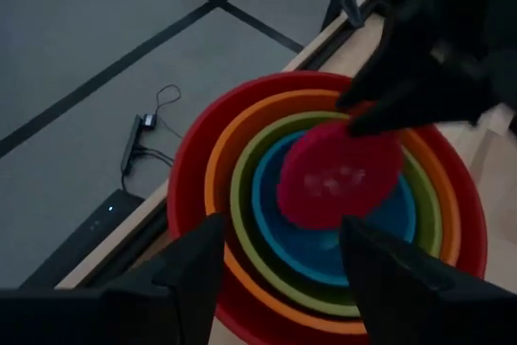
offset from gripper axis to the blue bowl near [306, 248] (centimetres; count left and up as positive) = (-3.0, -10.0)
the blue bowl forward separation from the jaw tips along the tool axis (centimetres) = 14.1
